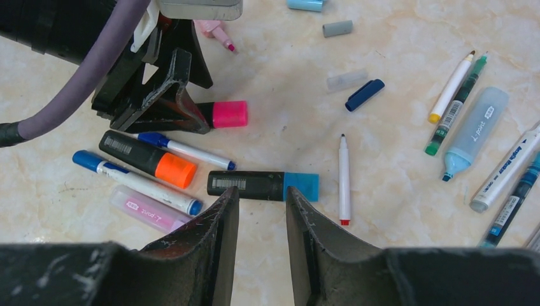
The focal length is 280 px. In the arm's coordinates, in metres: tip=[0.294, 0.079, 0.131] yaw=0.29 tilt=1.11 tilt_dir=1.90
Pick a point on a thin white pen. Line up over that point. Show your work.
Thin white pen: at (344, 150)
Where the gripper would land: (273, 206)
Offset right in the picture: about 0.069 m
Offset up in the picture: about 0.052 m
Picture right, in the arm's axes = (cos(yaw), sin(yaw)) = (cos(0.29), sin(0.29)) = (0.958, 0.286)
Picture up, in the arm's axes = (-sin(yaw), cos(yaw)) = (-0.286, 0.958)
Move = offset right * picture right + offset up * picture up = 0.069 * (0.958, 0.286) + 0.052 * (-0.286, 0.958) = (0.051, 0.070) m
Target = tip + move = (0.294, 0.079) + (0.051, 0.070) = (0.345, 0.149) m
Length of the move = sqrt(0.051^2 + 0.070^2) = 0.087 m
Lined up before the move (within 0.02 m)? 0.087 >= 0.02, so no
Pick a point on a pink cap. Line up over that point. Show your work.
Pink cap: at (229, 116)
Where the gripper would land: (273, 206)
Offset right in the picture: about -0.042 m
Offset up in the picture: about 0.086 m
Picture right, in the arm's axes = (cos(yaw), sin(yaw)) = (cos(0.29), sin(0.29)) = (0.958, 0.286)
Picture up, in the arm's axes = (-sin(yaw), cos(yaw)) = (-0.286, 0.958)
Move = offset right * picture right + offset up * picture up = -0.042 * (0.958, 0.286) + 0.086 * (-0.286, 0.958) = (-0.065, 0.070) m
Target = tip + move = (0.294, 0.079) + (-0.065, 0.070) = (0.229, 0.149) m
Length of the move = sqrt((-0.065)^2 + 0.070^2) = 0.096 m
Lined up before the move (within 0.02 m)? 0.096 >= 0.02, so no
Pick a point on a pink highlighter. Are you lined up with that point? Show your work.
Pink highlighter: at (152, 213)
Where the gripper would land: (273, 206)
Offset right in the picture: about -0.114 m
Offset up in the picture: about -0.008 m
Picture right, in the arm's axes = (cos(yaw), sin(yaw)) = (cos(0.29), sin(0.29)) = (0.958, 0.286)
Picture up, in the arm's axes = (-sin(yaw), cos(yaw)) = (-0.286, 0.958)
Move = offset right * picture right + offset up * picture up = -0.114 * (0.958, 0.286) + (-0.008) * (-0.286, 0.958) = (-0.107, -0.040) m
Target = tip + move = (0.294, 0.079) + (-0.107, -0.040) = (0.187, 0.039) m
Length of the move = sqrt((-0.107)^2 + (-0.040)^2) = 0.114 m
Lined up (within 0.02 m)? 0.114 >= 0.02, so no
